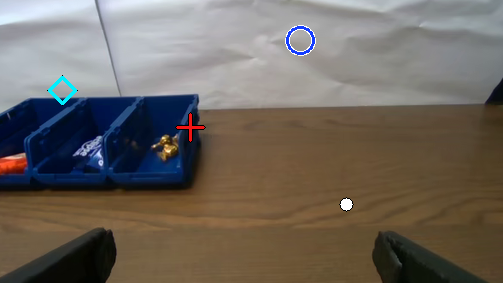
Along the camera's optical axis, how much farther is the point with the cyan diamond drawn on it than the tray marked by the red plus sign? Close to 19 cm.
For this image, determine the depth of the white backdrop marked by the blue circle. It's 55 cm away.
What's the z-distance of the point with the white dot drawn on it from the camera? Estimated at 35 cm.
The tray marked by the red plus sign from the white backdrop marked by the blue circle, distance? Looks like 30 cm.
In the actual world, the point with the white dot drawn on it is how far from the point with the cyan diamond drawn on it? It's about 61 cm.
